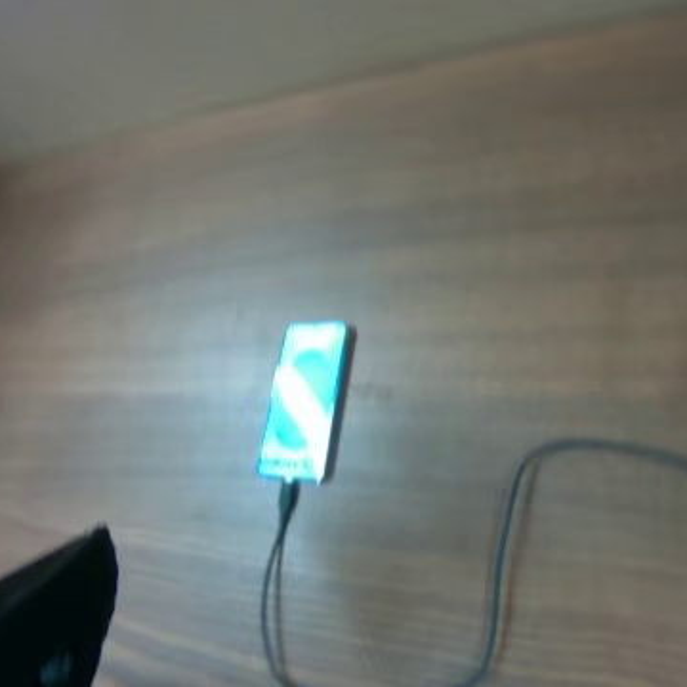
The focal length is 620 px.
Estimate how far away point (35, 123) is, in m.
0.85
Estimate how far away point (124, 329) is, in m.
0.70
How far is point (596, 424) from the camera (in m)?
0.46
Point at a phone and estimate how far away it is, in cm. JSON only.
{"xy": [315, 355], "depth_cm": 57.7}
